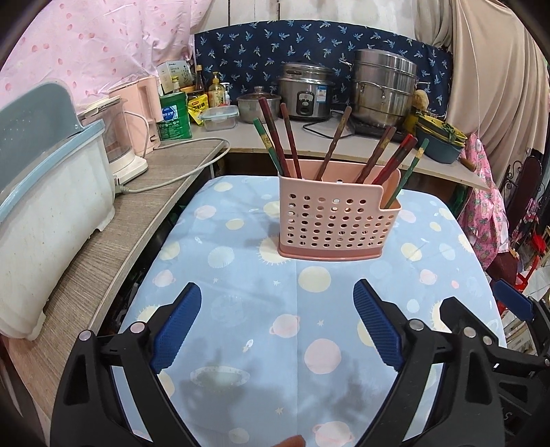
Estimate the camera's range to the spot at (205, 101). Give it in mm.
835 mm
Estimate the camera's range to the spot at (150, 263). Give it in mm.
368 mm
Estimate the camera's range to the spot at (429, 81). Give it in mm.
708 mm
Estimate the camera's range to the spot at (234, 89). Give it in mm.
1036 mm
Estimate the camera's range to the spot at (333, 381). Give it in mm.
199 mm
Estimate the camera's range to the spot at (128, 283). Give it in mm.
300 mm
